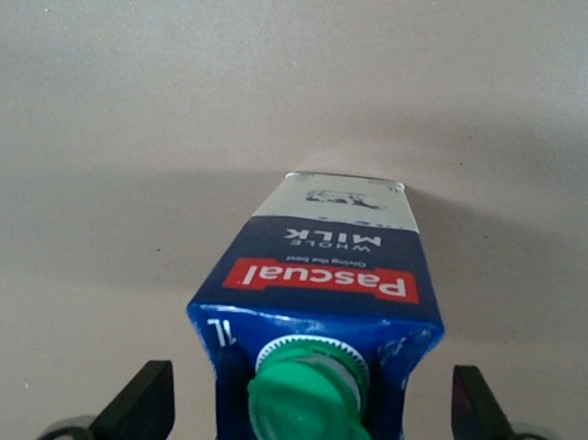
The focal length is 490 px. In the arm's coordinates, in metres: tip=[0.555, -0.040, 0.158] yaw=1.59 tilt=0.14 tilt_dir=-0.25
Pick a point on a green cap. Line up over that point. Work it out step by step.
Green cap: pixel (307, 388)
Where the gripper would land: (313, 392)
Offset right in the picture: about 0.004 m
Offset up in the picture: about 0.027 m
Picture right, in the arm's axes = (cos(yaw), sin(yaw)) = (cos(1.59), sin(1.59)) = (-0.019, 1.000)
Picture up, in the arm's axes = (-sin(yaw), cos(yaw)) = (-1.000, -0.019)
Move = offset right * picture right + offset up * picture up = 0.004 * (-0.019, 1.000) + 0.027 * (-1.000, -0.019) = (-0.027, 0.003) m
Target = tip + move = (0.555, -0.040) + (-0.027, 0.003) = (0.528, -0.037) m
Distance to move = sqrt((-0.027)^2 + 0.003^2) = 0.027 m
Lined up before moving (within 0.02 m)? 0.027 >= 0.02, so no
